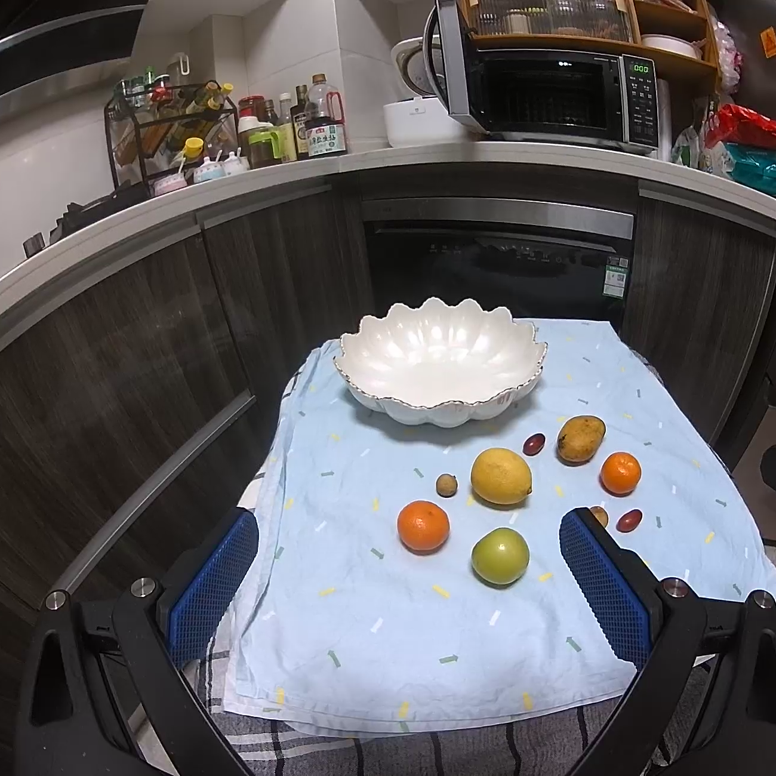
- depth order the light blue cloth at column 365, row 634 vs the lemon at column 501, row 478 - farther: lemon
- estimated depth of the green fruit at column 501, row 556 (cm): 26.2
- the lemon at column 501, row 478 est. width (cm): 5.8
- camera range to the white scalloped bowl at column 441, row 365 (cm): 55.3
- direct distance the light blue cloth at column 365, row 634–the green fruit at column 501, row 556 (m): 0.127
